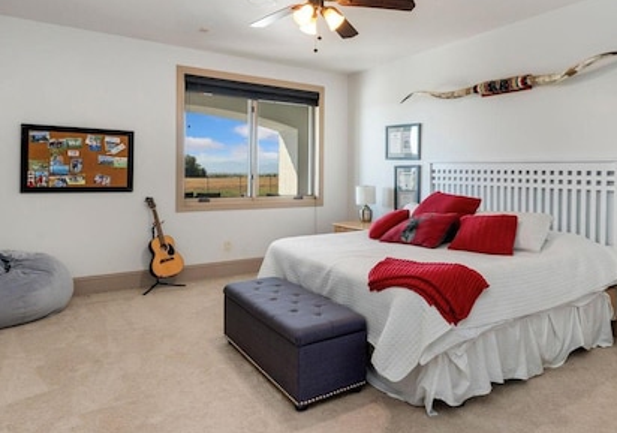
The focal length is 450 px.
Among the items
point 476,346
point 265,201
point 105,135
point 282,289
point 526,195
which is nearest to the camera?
point 476,346

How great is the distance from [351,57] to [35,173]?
133 inches

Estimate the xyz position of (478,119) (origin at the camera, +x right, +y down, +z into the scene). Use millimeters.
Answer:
(1642, -937, 4118)

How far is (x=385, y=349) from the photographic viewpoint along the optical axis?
2.23 metres

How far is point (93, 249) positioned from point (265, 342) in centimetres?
280

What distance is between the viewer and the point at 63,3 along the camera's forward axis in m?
3.72

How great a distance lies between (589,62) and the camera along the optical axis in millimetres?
3089

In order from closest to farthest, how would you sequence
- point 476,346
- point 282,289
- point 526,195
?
point 476,346, point 282,289, point 526,195

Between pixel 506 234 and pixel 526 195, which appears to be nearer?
pixel 506 234

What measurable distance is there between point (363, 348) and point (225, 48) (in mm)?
3712

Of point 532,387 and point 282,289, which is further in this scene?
point 282,289

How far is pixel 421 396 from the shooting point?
2.24 m

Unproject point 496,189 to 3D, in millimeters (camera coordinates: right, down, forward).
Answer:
(1726, -248, 3923)

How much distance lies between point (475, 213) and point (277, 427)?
247 centimetres

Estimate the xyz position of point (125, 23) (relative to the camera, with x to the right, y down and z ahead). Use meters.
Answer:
(-1.64, -1.76, 4.14)

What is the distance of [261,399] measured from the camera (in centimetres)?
241

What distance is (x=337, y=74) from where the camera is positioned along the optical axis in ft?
19.2

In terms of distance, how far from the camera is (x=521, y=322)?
255 cm

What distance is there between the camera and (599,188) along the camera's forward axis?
314 centimetres

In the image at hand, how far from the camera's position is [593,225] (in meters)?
3.19

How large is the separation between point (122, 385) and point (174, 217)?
2591 millimetres

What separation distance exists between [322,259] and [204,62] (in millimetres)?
3114
